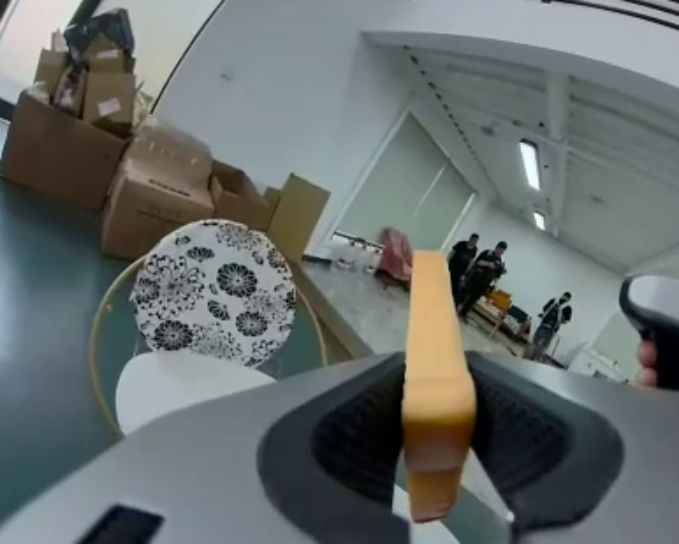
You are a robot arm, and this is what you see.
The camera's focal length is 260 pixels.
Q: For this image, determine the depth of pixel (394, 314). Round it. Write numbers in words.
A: twelve feet
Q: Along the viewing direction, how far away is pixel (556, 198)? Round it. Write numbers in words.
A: ten feet
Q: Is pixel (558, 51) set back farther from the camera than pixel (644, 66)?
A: yes
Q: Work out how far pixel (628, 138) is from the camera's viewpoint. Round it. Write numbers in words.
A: four feet
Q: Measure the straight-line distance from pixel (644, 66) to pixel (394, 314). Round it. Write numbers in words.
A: twelve feet
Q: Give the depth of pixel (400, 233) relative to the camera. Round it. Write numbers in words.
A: fifteen feet
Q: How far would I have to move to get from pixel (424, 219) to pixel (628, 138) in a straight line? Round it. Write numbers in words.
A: twelve feet
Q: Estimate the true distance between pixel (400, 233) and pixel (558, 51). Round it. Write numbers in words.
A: twelve feet
